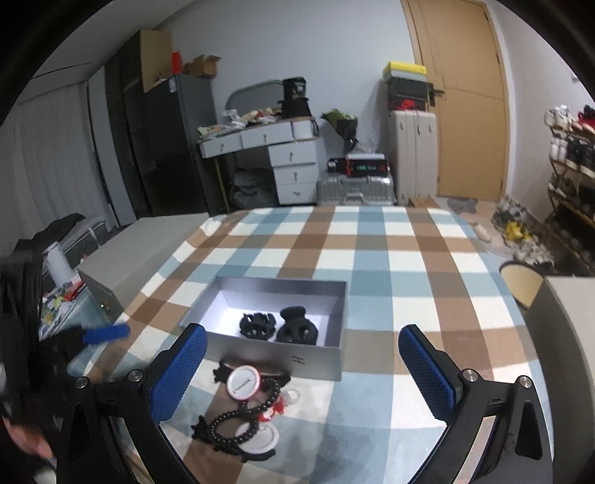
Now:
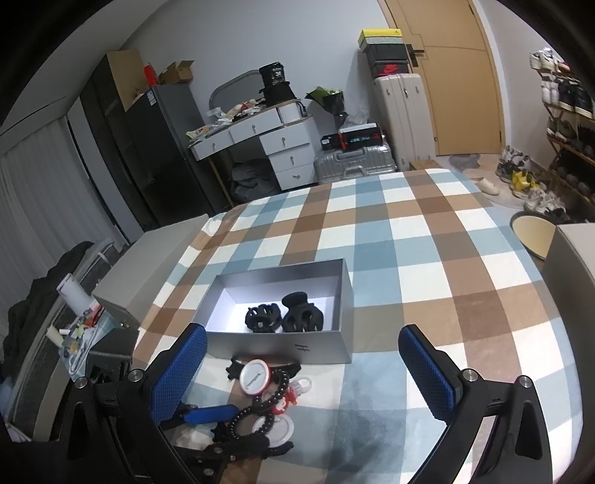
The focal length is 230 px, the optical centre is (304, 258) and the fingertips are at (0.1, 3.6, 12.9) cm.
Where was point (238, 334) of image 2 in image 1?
[231, 337]
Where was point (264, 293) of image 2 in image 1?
[261, 301]
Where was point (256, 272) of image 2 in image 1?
[254, 280]
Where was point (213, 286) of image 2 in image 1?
[211, 287]
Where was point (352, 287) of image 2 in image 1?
[348, 310]
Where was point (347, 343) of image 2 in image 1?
[341, 361]
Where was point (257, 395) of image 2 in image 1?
[244, 401]
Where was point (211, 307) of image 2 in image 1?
[206, 307]
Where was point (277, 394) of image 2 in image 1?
[267, 402]
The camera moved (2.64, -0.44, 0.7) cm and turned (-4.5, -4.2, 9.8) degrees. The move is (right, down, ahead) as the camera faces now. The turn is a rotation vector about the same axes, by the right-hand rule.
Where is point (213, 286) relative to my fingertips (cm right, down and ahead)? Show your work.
Same point in image 1: (211, 287)
Lens distortion: small
Without the rotation = (211, 287) rotated by (4.5, 4.2, -9.8) degrees = (235, 282)
Shift in x = 235 − 213 = 22 px
Pixels from centre = 235 − 304 = -69 px
Depth = (focal length × move right − pixels from centre × move ahead) / shift = (230 × 2.64 − (-69) × 0.7) / 22 = (607.2 − (-48.3)) / 22 = 655.5 / 22 = 29.8 cm
Right of the camera ≈ -12.5 cm
Down from the camera ≈ 3.8 cm
Offset = (right, down, depth) − fingertips = (-12.5, 3.8, 29.8) − (0.1, 3.6, 12.9) = (-12.6, 0.2, 16.9) cm
Would the fingertips close on that exact spot? no
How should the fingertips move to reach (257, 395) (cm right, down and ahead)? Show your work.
Same point in image 1: (244, 401)
Lens distortion: large, but it has little effect on this depth
Without the rotation = (244, 401) rotated by (4.5, 4.2, -9.8) degrees = (286, 382)
Shift in x = 286 − 257 = 29 px
Pixels from centre = 286 − 304 = -18 px
Depth = (focal length × move right − pixels from centre × move ahead) / shift = (230 × 2.64 − (-18) × 0.7) / 29 = (607.2 − (-12.6)) / 29 = 619.8 / 29 = 21.4 cm
Right of the camera ≈ -5.1 cm
Down from the camera ≈ 14.9 cm
Offset = (right, down, depth) − fingertips = (-5.1, 14.9, 21.4) − (0.1, 3.6, 12.9) = (-5.2, 11.3, 8.5) cm
Would the fingertips close on that exact spot? no
